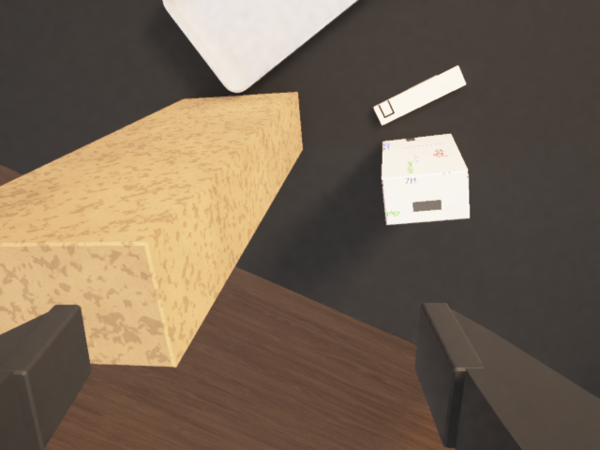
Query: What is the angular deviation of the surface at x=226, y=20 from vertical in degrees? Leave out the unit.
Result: 90
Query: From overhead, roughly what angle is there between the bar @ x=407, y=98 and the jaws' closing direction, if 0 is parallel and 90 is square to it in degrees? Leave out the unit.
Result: 29
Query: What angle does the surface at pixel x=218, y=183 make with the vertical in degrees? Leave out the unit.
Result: 0
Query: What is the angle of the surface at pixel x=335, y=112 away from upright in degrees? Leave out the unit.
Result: 90
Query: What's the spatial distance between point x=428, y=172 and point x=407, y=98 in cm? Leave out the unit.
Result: 8.7
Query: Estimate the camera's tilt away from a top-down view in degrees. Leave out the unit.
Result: 26
